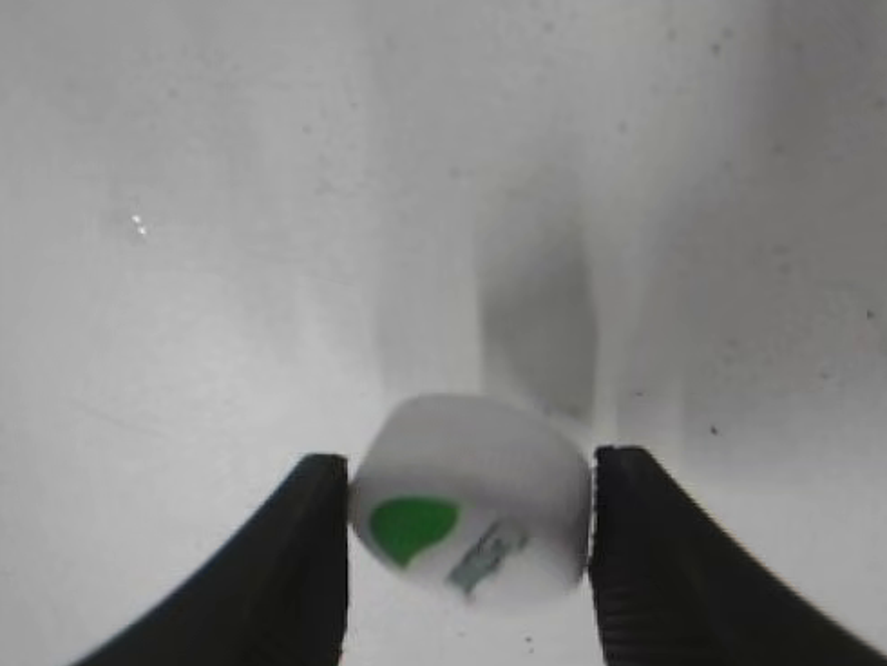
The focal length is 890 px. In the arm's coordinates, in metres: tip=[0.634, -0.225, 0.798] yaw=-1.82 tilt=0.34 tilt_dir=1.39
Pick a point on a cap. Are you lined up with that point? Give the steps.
Cap: at (473, 518)
Going straight down, the gripper lands at: (471, 517)
Error right in the image ≈ 0.004 m
Error up in the image ≈ 0.010 m
Image right, in the arm's axes = (cos(yaw), sin(yaw)) = (cos(-1.82), sin(-1.82)) = (-0.247, -0.969)
Image up, in the arm's axes = (-sin(yaw), cos(yaw)) = (0.969, -0.247)
Move = error right × image right + error up × image up = 0.004 × (-0.247, -0.969) + 0.010 × (0.969, -0.247) = (0.009, -0.006) m
New position = tip + move = (0.634, -0.225) + (0.009, -0.006) = (0.643, -0.231) m
Length of the move = √(0.009² + (-0.006)²) = 0.011 m
Lined up (within 0.02 m)? 0.011 < 0.02, so yes
